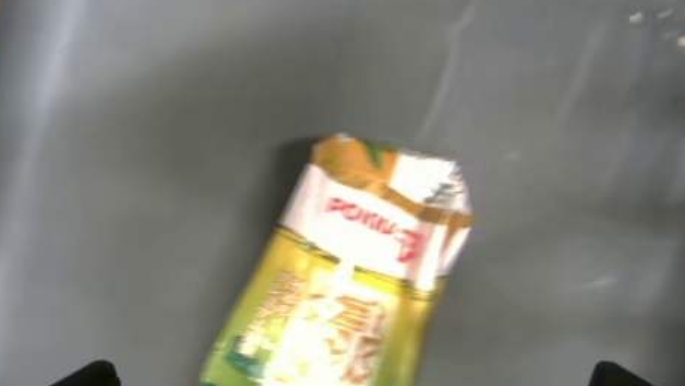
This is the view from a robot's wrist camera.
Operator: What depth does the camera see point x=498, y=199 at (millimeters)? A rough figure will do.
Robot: 150
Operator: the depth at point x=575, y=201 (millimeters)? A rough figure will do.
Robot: 148
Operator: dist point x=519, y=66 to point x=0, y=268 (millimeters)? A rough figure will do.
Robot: 181
